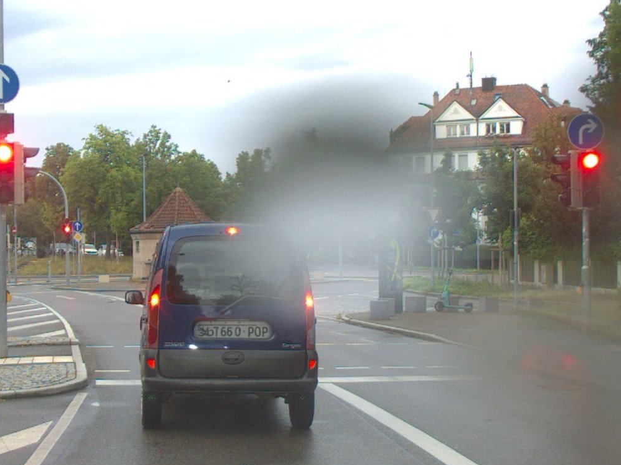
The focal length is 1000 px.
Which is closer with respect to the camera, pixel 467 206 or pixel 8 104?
pixel 8 104

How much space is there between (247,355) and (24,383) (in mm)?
3995

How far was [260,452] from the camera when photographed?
8.00m

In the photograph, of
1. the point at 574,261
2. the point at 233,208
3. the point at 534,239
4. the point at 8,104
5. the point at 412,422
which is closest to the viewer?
the point at 412,422

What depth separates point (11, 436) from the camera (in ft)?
28.3

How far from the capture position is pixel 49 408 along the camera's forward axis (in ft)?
33.7

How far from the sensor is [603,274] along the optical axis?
44.4 meters

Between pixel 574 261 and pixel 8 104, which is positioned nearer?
pixel 8 104

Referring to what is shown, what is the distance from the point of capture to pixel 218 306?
28.5 feet

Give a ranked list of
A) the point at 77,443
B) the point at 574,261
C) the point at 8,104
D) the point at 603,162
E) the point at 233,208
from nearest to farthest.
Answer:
the point at 77,443 < the point at 8,104 < the point at 603,162 < the point at 574,261 < the point at 233,208

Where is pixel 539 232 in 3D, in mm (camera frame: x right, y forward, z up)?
(10618, 47588, -26)

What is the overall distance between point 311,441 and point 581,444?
2.29 meters

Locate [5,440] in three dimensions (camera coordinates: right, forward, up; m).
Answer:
(-2.64, 8.43, -1.72)

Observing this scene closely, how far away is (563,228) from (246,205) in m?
37.0

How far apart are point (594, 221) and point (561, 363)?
29.1 meters

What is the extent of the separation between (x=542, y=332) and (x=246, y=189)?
2391 inches

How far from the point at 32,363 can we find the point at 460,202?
124ft

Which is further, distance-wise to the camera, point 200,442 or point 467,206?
point 467,206

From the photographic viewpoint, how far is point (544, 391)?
476 inches

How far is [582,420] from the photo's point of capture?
32.5ft

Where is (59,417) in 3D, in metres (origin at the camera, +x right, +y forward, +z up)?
(-2.46, 9.59, -1.72)

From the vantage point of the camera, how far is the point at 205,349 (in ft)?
28.5

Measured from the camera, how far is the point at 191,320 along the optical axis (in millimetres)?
8682
